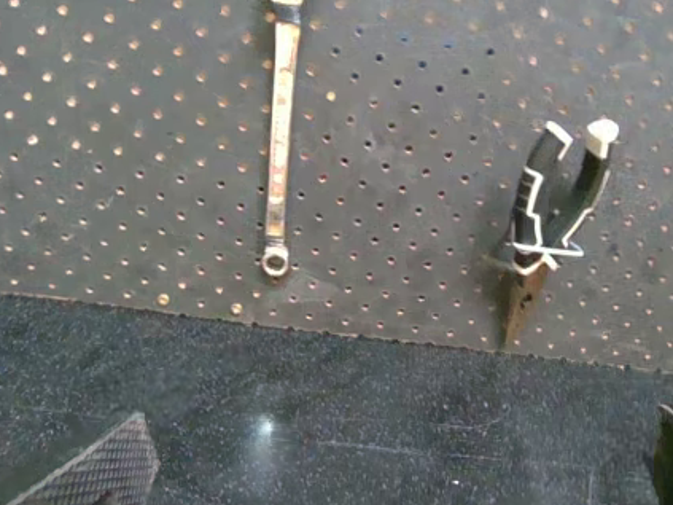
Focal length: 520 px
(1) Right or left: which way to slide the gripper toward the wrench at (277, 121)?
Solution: left
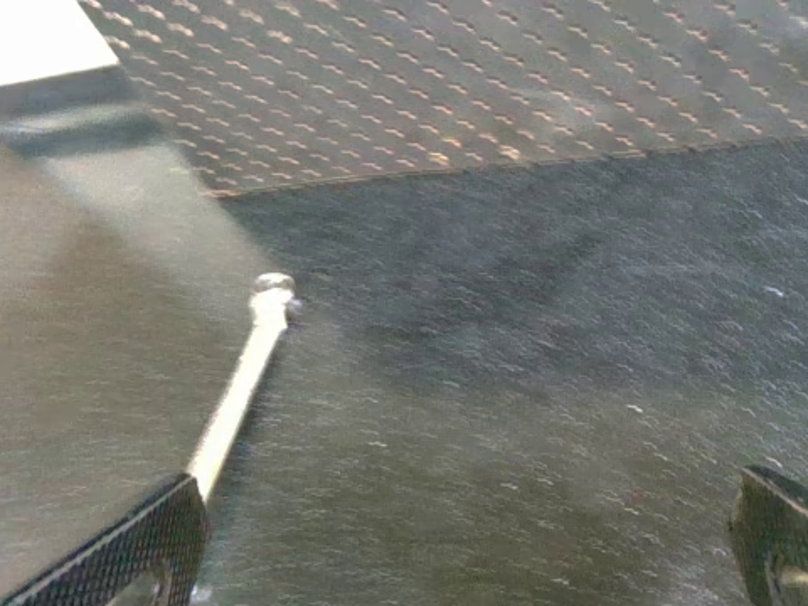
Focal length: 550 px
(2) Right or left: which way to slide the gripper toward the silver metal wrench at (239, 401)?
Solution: left
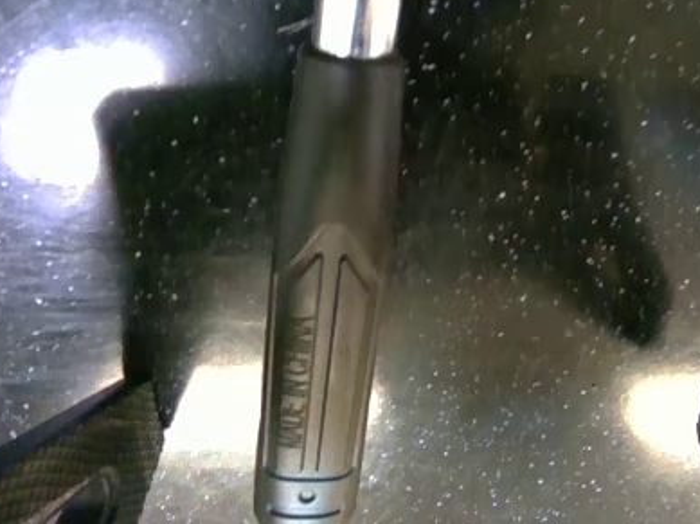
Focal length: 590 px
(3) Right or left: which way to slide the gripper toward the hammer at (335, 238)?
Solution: left
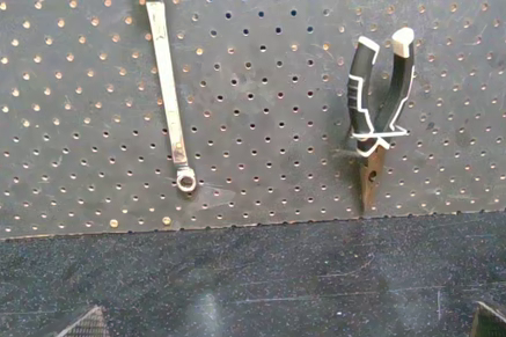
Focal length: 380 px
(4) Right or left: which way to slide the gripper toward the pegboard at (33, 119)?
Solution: left
